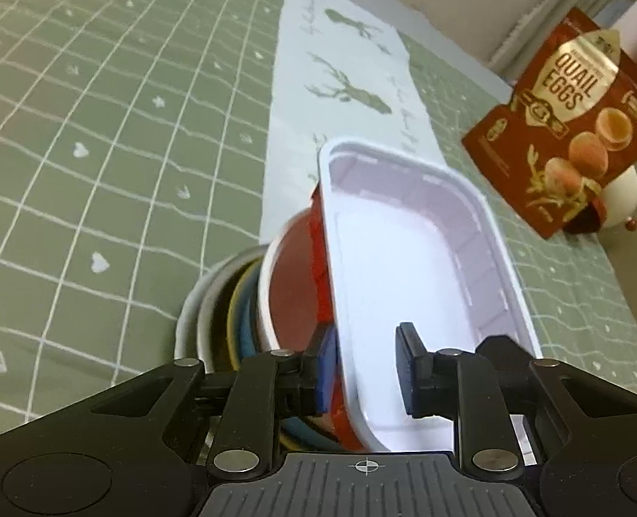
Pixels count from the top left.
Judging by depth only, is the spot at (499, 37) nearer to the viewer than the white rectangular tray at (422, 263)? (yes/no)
no
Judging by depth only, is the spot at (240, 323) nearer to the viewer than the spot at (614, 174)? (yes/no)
yes
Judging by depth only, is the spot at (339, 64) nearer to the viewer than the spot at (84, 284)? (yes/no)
no
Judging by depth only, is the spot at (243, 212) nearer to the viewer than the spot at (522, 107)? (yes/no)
yes
